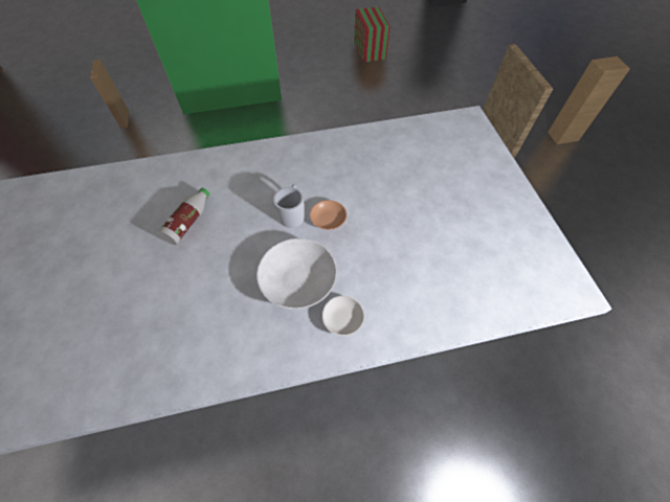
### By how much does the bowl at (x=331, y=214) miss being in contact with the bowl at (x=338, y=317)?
Approx. 20 cm

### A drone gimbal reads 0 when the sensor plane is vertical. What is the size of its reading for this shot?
Approx. 59 deg

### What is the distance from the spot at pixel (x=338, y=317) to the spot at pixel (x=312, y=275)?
Approx. 13 cm

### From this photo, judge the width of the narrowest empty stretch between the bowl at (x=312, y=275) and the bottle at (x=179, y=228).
Approx. 24 cm

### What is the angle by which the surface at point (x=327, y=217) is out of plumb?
Approx. 90 deg

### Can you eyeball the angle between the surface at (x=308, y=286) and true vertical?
Approx. 89 deg

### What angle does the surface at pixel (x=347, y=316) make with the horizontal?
Approx. 1 deg

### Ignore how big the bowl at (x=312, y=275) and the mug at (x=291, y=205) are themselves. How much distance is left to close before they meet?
Approx. 7 cm

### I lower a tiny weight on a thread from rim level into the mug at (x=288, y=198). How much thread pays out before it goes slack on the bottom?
Approx. 8 cm

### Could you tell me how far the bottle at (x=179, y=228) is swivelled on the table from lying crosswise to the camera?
Approx. 66 deg

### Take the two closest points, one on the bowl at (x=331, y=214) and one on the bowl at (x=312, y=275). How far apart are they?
Approx. 6 cm

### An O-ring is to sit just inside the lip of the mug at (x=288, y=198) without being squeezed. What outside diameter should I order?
Approx. 7 cm

